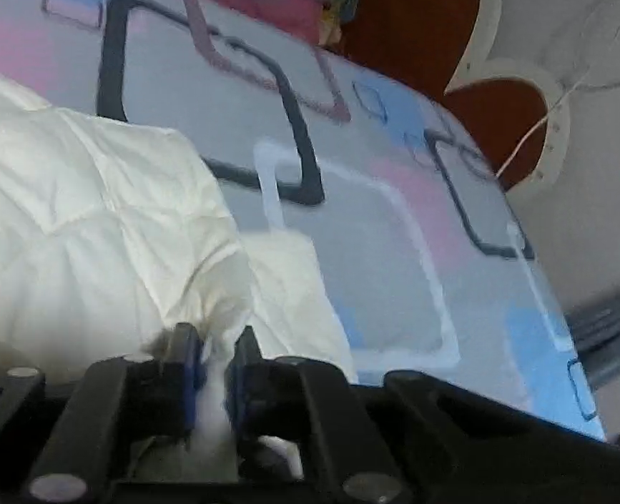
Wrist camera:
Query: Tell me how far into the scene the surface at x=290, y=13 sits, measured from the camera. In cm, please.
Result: Somewhere near 136.1 cm.
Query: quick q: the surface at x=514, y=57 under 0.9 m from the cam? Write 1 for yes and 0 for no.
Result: 0
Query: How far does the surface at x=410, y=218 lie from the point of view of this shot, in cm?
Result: I'd say 67.4 cm.
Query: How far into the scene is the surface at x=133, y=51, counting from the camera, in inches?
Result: Its depth is about 18.5 in.
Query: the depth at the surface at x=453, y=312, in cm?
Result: Close to 62.3 cm.
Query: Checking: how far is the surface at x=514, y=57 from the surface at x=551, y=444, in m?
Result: I'd say 1.436 m.
